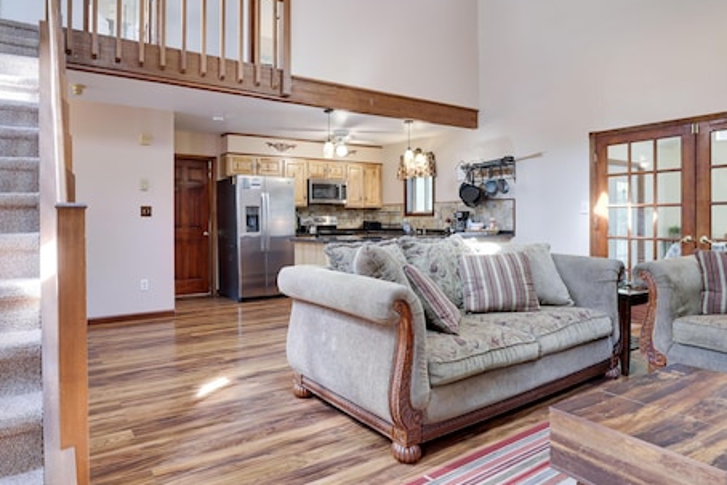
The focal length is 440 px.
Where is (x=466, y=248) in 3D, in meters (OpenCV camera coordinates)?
(0.67, 0.03, 3.11)

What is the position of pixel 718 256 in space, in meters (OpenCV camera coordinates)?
(2.28, 0.08, 3.21)

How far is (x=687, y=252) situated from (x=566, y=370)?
8.18ft

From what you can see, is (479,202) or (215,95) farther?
(479,202)

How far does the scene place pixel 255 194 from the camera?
5.85m

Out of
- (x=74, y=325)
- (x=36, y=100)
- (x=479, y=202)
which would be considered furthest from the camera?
(x=479, y=202)

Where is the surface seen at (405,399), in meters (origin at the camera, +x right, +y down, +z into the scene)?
(0.17, 0.69, 2.02)

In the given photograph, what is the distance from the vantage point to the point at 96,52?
312 cm

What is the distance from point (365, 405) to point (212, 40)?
4847mm

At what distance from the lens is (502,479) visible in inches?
77.6

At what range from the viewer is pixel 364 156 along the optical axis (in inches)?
288

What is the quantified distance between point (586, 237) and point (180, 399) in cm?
435

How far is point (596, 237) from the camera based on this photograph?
4969 mm

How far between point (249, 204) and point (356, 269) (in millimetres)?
3786

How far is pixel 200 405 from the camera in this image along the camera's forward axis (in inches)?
100

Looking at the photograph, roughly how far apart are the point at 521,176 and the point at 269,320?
346 cm

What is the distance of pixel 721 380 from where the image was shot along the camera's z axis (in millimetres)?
2041

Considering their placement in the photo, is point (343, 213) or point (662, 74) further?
point (343, 213)

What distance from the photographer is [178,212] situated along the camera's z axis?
5987mm

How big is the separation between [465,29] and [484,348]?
4.78 meters

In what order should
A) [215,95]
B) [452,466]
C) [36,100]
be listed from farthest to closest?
1. [215,95]
2. [36,100]
3. [452,466]

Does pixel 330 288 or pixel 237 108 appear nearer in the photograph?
pixel 330 288

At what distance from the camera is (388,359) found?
81.4 inches
